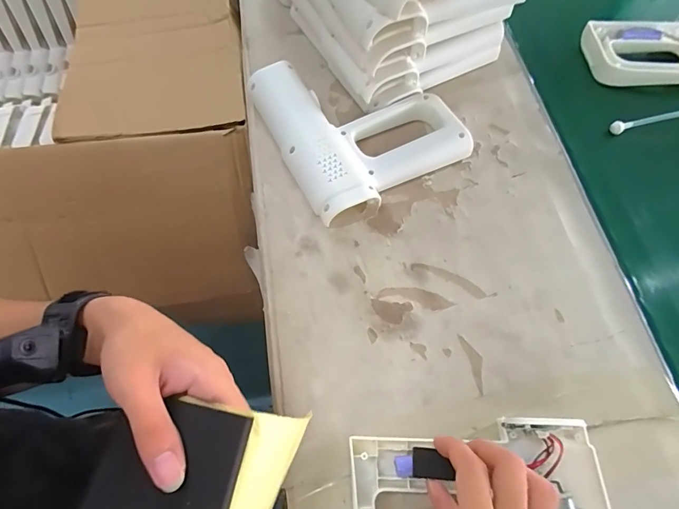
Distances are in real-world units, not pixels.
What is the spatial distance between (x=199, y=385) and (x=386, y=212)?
0.823 ft

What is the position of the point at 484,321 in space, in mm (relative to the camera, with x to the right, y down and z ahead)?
(133, 62, 369)

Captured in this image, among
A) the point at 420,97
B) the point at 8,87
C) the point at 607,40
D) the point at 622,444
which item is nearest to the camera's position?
the point at 622,444

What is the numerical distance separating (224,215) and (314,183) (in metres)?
0.163

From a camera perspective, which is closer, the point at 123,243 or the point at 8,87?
the point at 123,243

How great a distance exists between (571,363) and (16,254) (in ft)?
2.058

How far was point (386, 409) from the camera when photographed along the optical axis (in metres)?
0.339

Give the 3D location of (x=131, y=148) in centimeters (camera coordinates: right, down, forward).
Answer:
(-23.7, -12.0, 45.5)

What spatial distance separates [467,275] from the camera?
1.274 feet

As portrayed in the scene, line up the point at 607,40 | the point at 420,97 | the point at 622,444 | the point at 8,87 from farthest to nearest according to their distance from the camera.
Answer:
the point at 8,87, the point at 607,40, the point at 420,97, the point at 622,444

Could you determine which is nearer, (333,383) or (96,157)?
(333,383)

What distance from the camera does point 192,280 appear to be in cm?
54.5

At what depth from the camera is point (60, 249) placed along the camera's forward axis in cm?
49.8

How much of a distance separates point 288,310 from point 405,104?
0.847 ft

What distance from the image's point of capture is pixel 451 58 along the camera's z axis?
17.84 inches

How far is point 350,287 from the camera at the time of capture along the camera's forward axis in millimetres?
385

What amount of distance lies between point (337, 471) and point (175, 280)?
1.120 feet

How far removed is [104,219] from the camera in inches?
19.29

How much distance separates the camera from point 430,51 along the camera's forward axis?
432 mm

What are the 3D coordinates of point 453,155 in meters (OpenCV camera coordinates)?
(0.121, -0.106, 0.427)

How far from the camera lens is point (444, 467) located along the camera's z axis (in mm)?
289

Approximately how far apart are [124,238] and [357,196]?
0.314 meters

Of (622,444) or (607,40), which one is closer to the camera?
(622,444)
